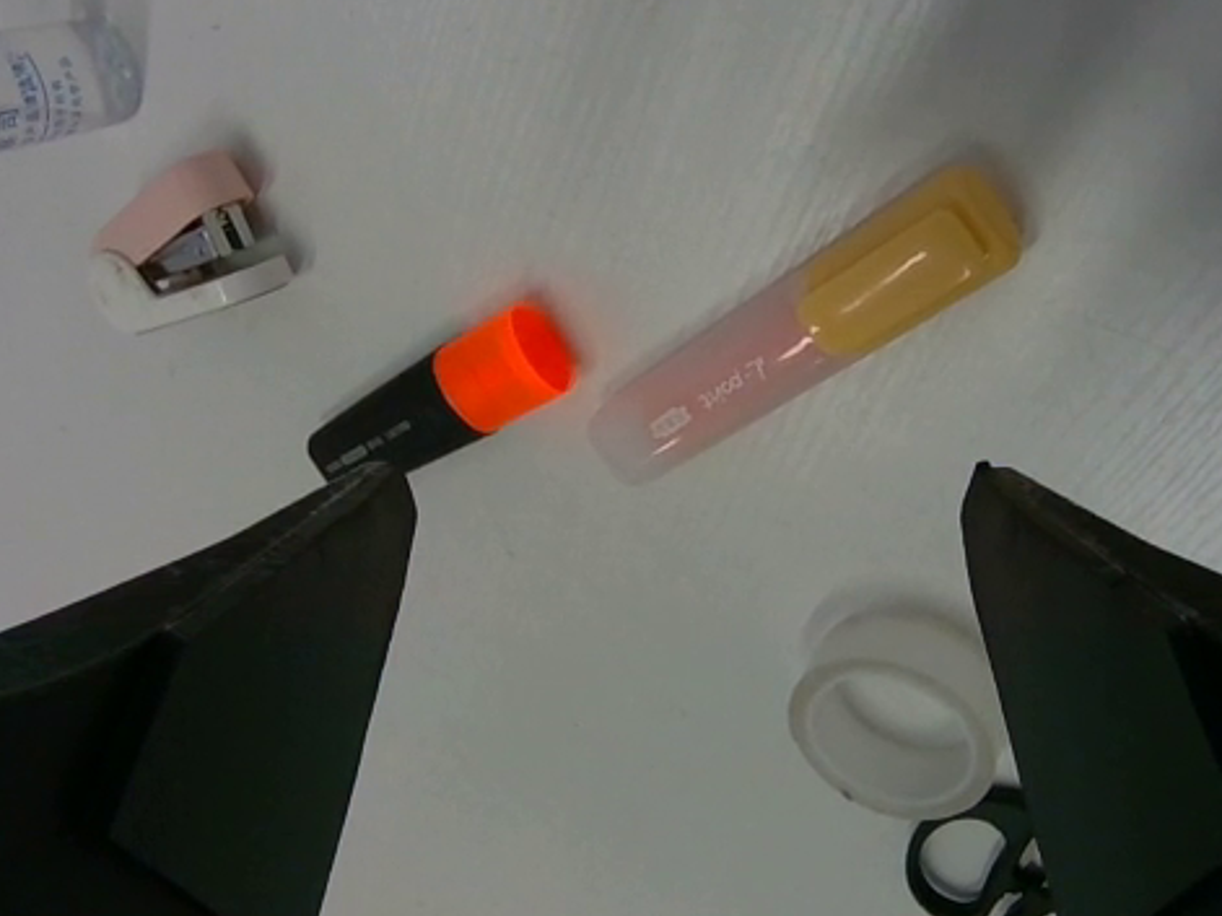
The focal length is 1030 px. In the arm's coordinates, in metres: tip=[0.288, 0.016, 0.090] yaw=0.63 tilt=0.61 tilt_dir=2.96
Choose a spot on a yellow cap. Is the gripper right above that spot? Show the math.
Yellow cap: at (904, 268)
Where the gripper would land: (846, 309)
Offset right in the image ≈ 0.011 m
Offset up in the image ≈ 0.010 m
Image right, in the arm's axes = (cos(yaw), sin(yaw)) = (cos(0.63), sin(0.63)) = (0.808, 0.589)
Image up, in the arm's axes = (-sin(yaw), cos(yaw)) = (-0.589, 0.808)
Move = offset right * image right + offset up * image up = 0.011 * (0.808, 0.589) + 0.010 * (-0.589, 0.808) = (0.003, 0.015) m
Target = tip + move = (0.288, 0.016) + (0.003, 0.015) = (0.291, 0.031) m
Distance to move = sqrt(0.003^2 + 0.015^2) = 0.015 m
Lined up (within 0.02 m)? 0.015 < 0.02, so yes
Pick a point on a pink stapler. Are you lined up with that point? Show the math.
Pink stapler: at (185, 242)
Where the gripper would land: (846, 309)
Offset right in the image ≈ -0.194 m
Offset up in the image ≈ -0.010 m, after correcting for the viewing angle (in raw pixels, the point is above the landing spot)
Image right, in the arm's axes = (cos(yaw), sin(yaw)) = (cos(0.63), sin(0.63)) = (0.808, 0.589)
Image up, in the arm's axes = (-sin(yaw), cos(yaw)) = (-0.589, 0.808)
Move = offset right * image right + offset up * image up = -0.194 * (0.808, 0.589) + (-0.010) * (-0.589, 0.808) = (-0.151, -0.122) m
Target = tip + move = (0.288, 0.016) + (-0.151, -0.122) = (0.137, -0.106) m
Distance to move = sqrt((-0.151)^2 + (-0.122)^2) = 0.194 m
Lined up (within 0.02 m)? 0.194 >= 0.02, so no
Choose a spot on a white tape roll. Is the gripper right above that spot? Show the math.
White tape roll: at (896, 704)
Where the gripper would land: (846, 309)
Offset right in the image ≈ 0.016 m
Offset up in the image ≈ -0.113 m
Image right, in the arm's axes = (cos(yaw), sin(yaw)) = (cos(0.63), sin(0.63)) = (0.808, 0.589)
Image up, in the arm's axes = (-sin(yaw), cos(yaw)) = (-0.589, 0.808)
Move = offset right * image right + offset up * image up = 0.016 * (0.808, 0.589) + (-0.113) * (-0.589, 0.808) = (0.079, -0.082) m
Target = tip + move = (0.288, 0.016) + (0.079, -0.082) = (0.367, -0.066) m
Distance to move = sqrt(0.079^2 + (-0.082)^2) = 0.114 m
Lined up (within 0.02 m)? 0.114 >= 0.02, so no
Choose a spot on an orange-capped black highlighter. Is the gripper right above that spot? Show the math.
Orange-capped black highlighter: at (437, 395)
Where the gripper would land: (846, 309)
Offset right in the image ≈ -0.111 m
Offset up in the image ≈ -0.043 m
Image right, in the arm's axes = (cos(yaw), sin(yaw)) = (cos(0.63), sin(0.63)) = (0.808, 0.589)
Image up, in the arm's axes = (-sin(yaw), cos(yaw)) = (-0.589, 0.808)
Move = offset right * image right + offset up * image up = -0.111 * (0.808, 0.589) + (-0.043) * (-0.589, 0.808) = (-0.064, -0.100) m
Target = tip + move = (0.288, 0.016) + (-0.064, -0.100) = (0.224, -0.084) m
Distance to move = sqrt((-0.064)^2 + (-0.100)^2) = 0.119 m
Lined up (within 0.02 m)? 0.119 >= 0.02, so no
